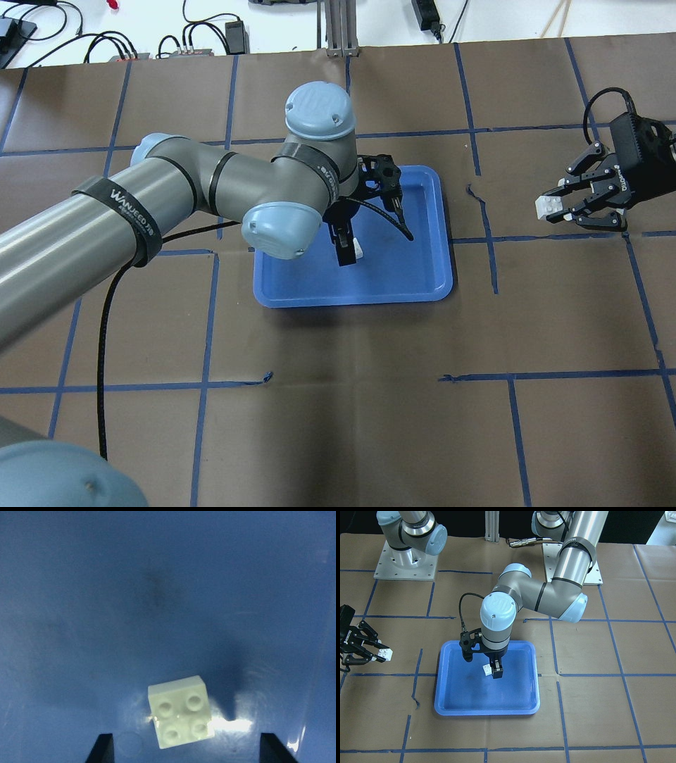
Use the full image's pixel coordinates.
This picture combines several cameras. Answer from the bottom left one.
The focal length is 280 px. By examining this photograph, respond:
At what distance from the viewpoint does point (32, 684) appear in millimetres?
169

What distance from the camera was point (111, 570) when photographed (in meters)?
0.164

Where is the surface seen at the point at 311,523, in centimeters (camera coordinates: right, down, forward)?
(8.6, -6.9, 16.7)

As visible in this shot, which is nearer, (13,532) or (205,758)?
(13,532)

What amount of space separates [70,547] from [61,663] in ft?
0.228

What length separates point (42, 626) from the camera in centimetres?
16.5

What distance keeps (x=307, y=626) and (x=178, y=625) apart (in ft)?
0.269

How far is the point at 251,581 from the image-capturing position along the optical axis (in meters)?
0.169

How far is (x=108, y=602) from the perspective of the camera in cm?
16.6

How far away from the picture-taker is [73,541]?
0.161 m

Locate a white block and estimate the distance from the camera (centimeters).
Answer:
(182, 712), 15.6 centimeters

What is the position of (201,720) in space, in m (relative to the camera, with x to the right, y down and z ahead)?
(0.019, 0.048, 0.157)

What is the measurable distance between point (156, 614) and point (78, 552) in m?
0.058

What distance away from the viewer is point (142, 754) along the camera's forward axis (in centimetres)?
18.0

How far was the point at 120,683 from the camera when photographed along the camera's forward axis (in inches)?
6.79

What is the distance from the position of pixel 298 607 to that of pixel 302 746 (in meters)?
0.092
